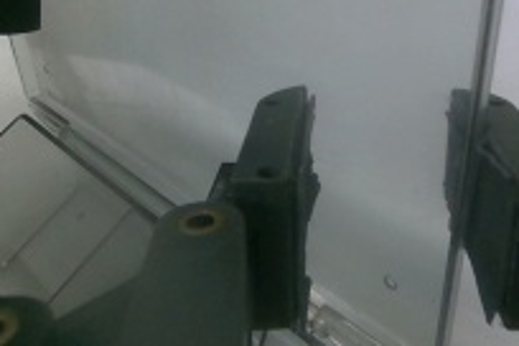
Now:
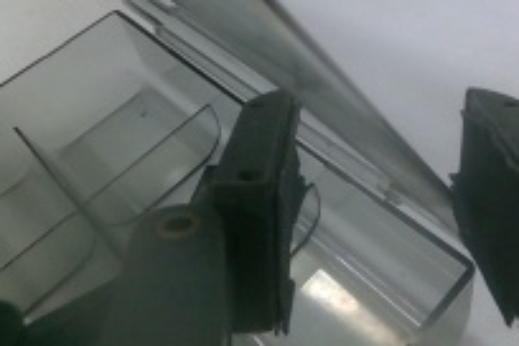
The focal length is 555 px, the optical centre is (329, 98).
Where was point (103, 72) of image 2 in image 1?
[24, 181]
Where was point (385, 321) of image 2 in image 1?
out of view
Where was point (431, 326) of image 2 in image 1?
out of view
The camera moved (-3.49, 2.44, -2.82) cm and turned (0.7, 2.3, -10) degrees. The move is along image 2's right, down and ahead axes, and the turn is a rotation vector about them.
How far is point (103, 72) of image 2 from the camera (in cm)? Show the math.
In image 1: (24, 181)
Lens distortion: small
With the camera's turn undone = (24, 181) rotated by (-0.7, -2.3, 10) degrees = (-17, 132)
Shift in x = -17 − 103 = -120 px
Pixels from centre = -17 − 329 = -346 px
Depth = (focal length × move right − pixels from centre × move ahead) ÷ shift = (555 × (-3.49) − (-346) × (-2.82)) ÷ (-120) = (-1936.95 − 975.72) ÷ (-120) = -2912.67 ÷ (-120) = 24.3 cm
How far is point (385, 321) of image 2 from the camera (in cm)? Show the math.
In image 1: out of view, so can't triangulate
Estimated depth ≈ 17.3 cm
